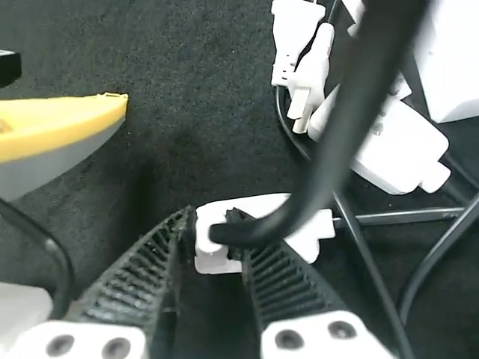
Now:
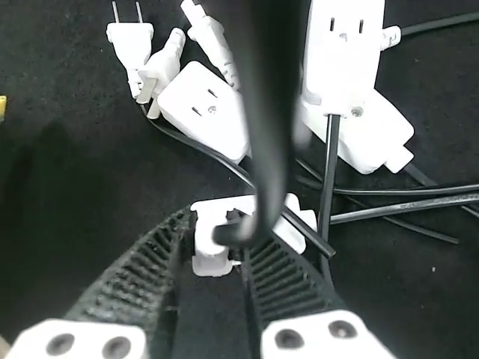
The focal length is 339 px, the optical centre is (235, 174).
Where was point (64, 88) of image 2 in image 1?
[194, 95]
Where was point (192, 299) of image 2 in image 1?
hidden
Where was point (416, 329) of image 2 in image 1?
out of view
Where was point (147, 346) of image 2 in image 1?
on the gripper
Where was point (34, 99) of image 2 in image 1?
[163, 107]
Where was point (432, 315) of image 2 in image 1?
out of view
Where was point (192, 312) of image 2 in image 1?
hidden
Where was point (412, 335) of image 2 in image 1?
out of view
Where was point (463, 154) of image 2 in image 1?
out of view
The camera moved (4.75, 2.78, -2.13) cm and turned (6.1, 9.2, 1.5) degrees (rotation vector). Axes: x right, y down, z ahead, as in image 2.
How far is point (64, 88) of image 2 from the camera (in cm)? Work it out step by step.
Same point in image 1: (194, 95)
Lens distortion: small
With the camera's turn undone = (194, 95) rotated by (-6.1, -9.2, -1.5) degrees = (137, 132)
Parallax in x = 137 - 64 = 73 px
Pixels from centre = 137 - 235 = -98 px
Depth = (focal length * move right - pixels from centre * move ahead) / parallax = (339 * 4.75 - (-98) * (-2.13)) / 73 = (1610.25 - 208.74) / 73 = 1401.51 / 73 = 19.2 cm
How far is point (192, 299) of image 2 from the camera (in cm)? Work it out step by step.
Same point in image 1: hidden, so can't triangulate
Estimated depth ~ 16.3 cm
